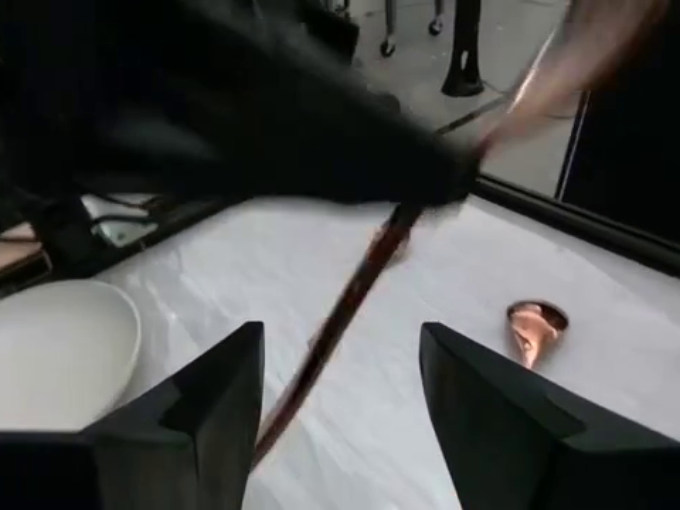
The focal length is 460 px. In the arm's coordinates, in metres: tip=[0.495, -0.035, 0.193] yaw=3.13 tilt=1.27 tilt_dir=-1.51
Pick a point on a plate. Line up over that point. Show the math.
Plate: at (26, 370)
Where the gripper would land: (345, 334)
Error right in the picture ≈ -0.282 m
Error up in the picture ≈ 0.163 m (measured parallel to the ground, though from here the point appears below the landing spot)
Picture right, in the arm's axes = (cos(yaw), sin(yaw)) = (cos(3.13), sin(3.13)) = (-1.000, 0.012)
Picture up, in the arm's axes = (-sin(yaw), cos(yaw)) = (-0.012, -1.000)
Move = error right × picture right + error up × picture up = -0.282 × (-1.000, 0.012) + 0.163 × (-0.012, -1.000) = (0.280, -0.166) m
Goal = tip + move = (0.495, -0.035) + (0.280, -0.166) = (0.775, -0.201) m
Distance to move = √(0.280² + (-0.166)²) = 0.326 m
Lined up already (within 0.02 m)? 0.326 ≥ 0.02, so no
